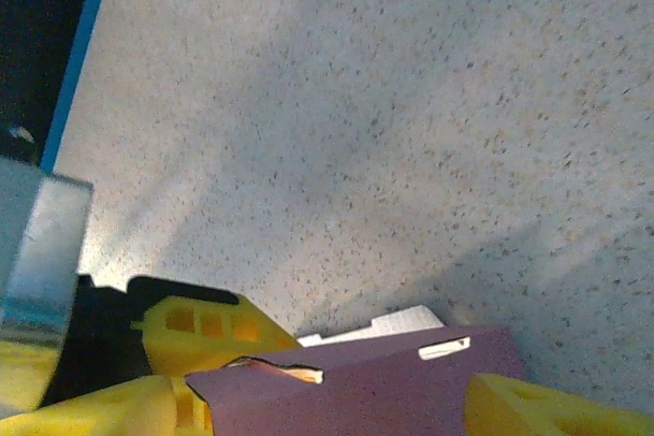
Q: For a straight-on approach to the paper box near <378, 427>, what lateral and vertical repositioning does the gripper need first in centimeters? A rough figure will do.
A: Right by 2cm, down by 3cm
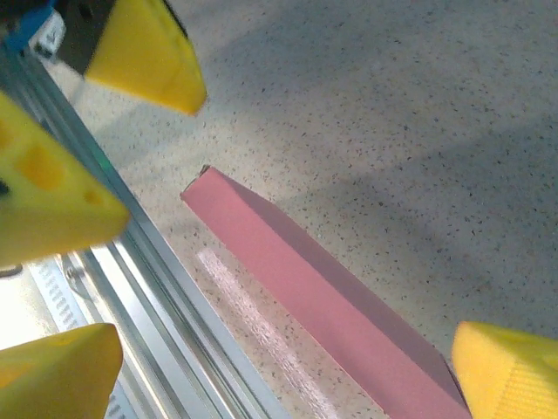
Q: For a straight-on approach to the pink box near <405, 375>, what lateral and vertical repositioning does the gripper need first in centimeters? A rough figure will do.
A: Right by 6cm, down by 7cm
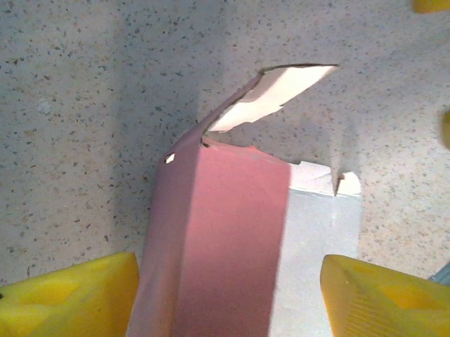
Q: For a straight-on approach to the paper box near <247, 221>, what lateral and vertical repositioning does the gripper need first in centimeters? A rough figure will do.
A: Right by 0cm, up by 3cm
